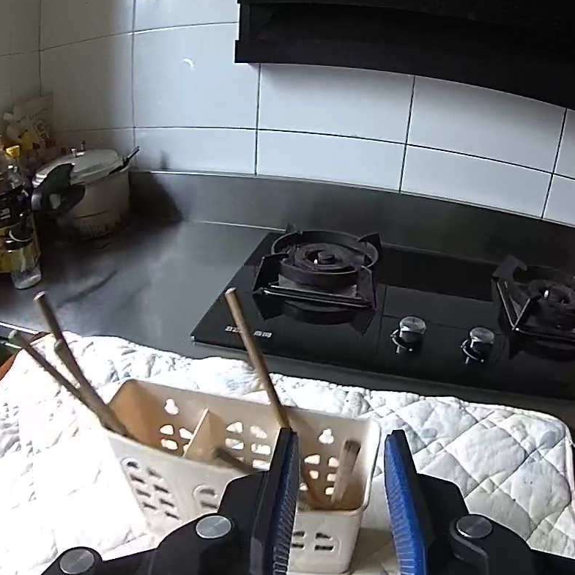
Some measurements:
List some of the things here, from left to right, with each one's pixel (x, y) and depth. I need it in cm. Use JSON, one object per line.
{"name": "wooden chopstick", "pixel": [88, 395], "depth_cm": 26.4}
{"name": "white pot with lid", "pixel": [102, 174], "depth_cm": 84.8}

